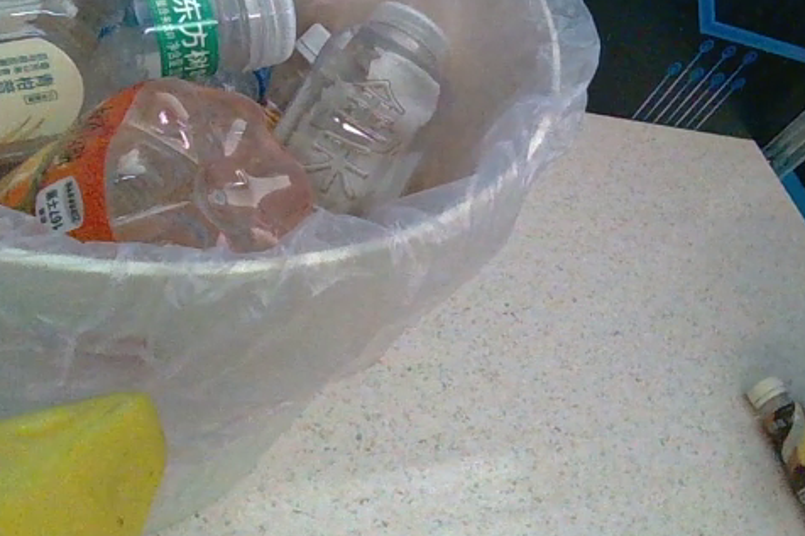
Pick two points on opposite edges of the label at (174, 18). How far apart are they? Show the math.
Real size ≈ 2.0 cm
Edges: (151, 24), (214, 10)
Size in pixels = sqrt((214 - 151)^2 + (24 - 10)^2) = 65 px
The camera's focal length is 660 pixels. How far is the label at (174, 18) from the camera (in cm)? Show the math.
Distance from the camera = focal length * real size / size in pixels = 660 * 2.0 / 65 = 20.3 cm
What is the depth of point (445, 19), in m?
0.296
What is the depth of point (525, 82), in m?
0.231
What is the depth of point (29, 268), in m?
0.112
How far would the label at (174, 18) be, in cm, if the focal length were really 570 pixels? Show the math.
Distance from the camera = focal length * real size / size in pixels = 570 * 2.0 / 65 = 17.5 cm
